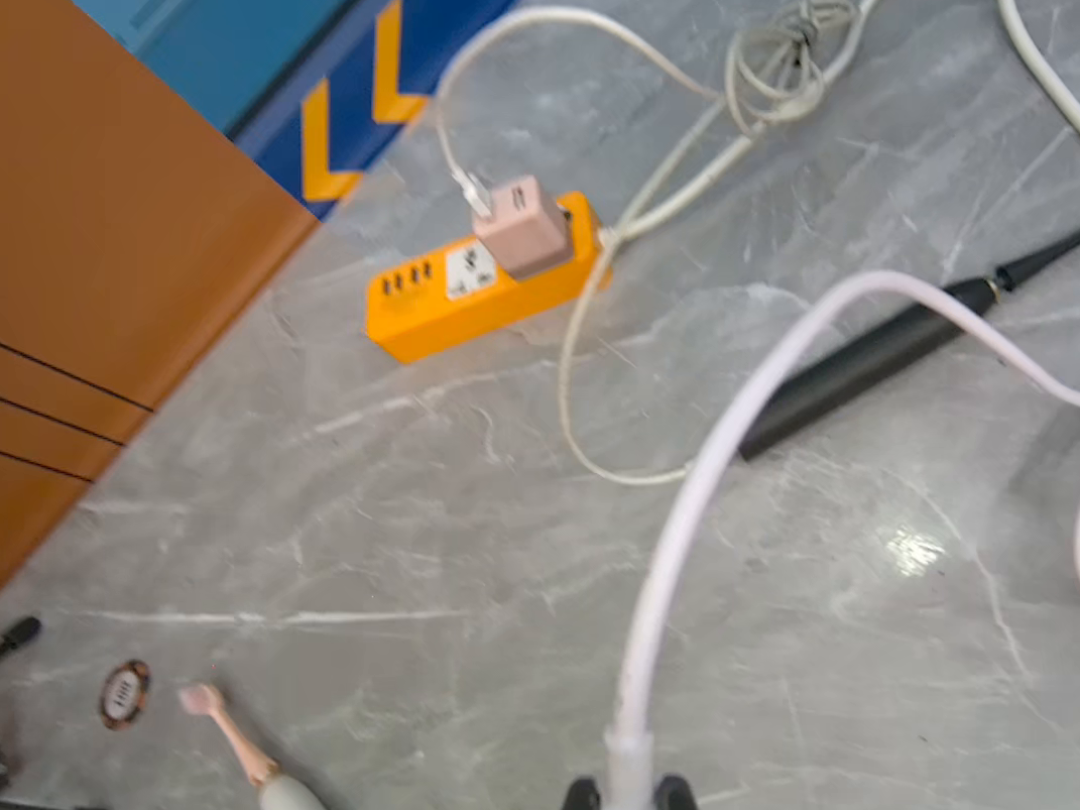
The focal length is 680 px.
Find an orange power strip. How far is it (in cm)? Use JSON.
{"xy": [448, 296], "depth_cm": 41.9}
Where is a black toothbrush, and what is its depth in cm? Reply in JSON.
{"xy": [898, 342], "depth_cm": 31.6}
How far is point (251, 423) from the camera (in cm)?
48.7
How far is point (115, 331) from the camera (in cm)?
51.3
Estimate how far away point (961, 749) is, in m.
0.270
